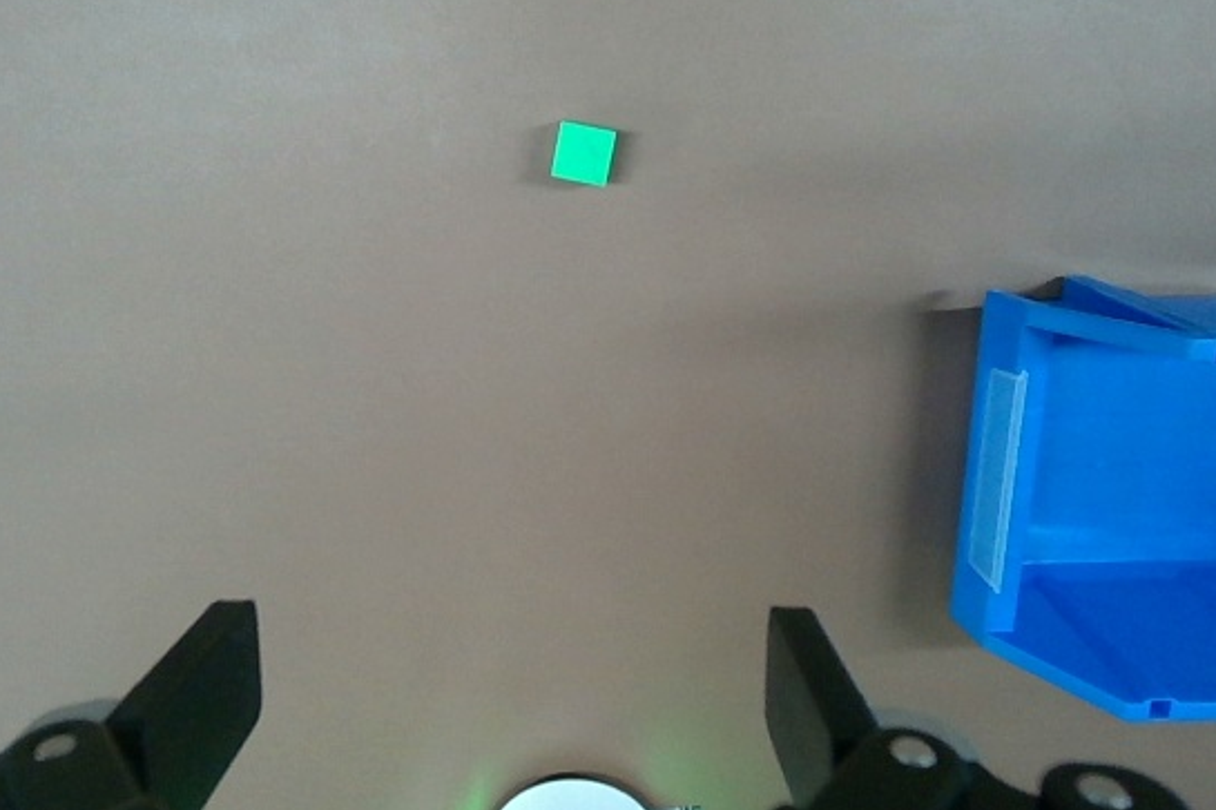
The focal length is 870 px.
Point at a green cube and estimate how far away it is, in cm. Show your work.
Location: (583, 150)
Edge pixels: (553, 149), (615, 159)
Size in pixels = sqrt((615 - 553)^2 + (159 - 149)^2) = 63 px
True size: about 4.0 cm
Depth = focal length * true size / size in pixels = 870 * 4.0 / 63 = 55.2 cm
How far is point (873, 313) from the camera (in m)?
0.599
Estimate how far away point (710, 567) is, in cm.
65.0
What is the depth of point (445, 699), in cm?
68.5
